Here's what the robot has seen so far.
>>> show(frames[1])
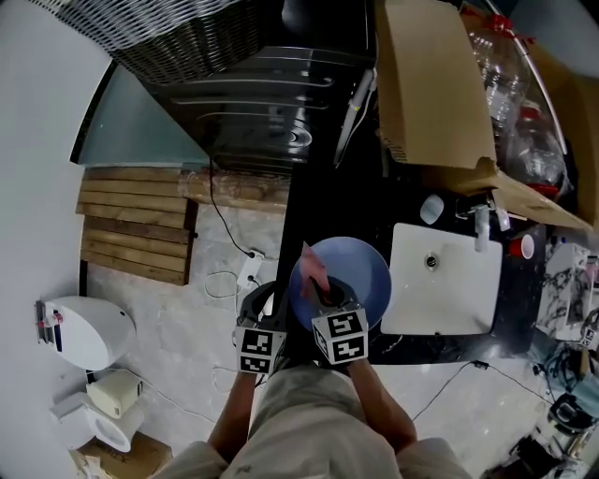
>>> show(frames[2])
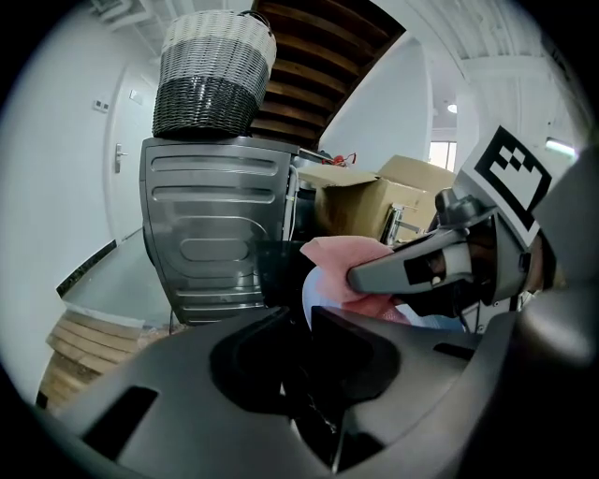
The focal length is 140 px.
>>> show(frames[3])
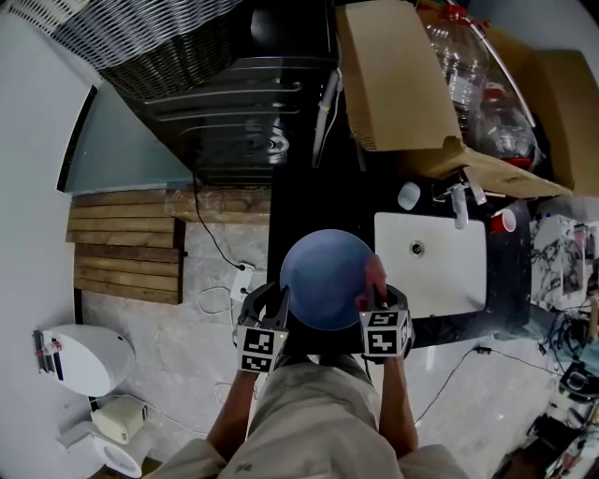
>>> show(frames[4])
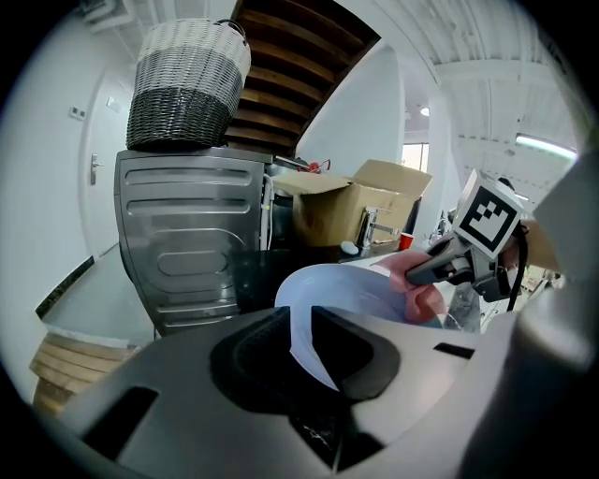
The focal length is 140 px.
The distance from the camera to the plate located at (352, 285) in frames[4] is 272 millimetres.
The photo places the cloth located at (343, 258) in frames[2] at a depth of 141 millimetres.
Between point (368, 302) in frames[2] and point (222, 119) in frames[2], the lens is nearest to point (368, 302) in frames[2].
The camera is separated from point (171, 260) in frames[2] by 414 millimetres.
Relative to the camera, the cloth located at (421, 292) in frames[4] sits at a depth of 195 millimetres.
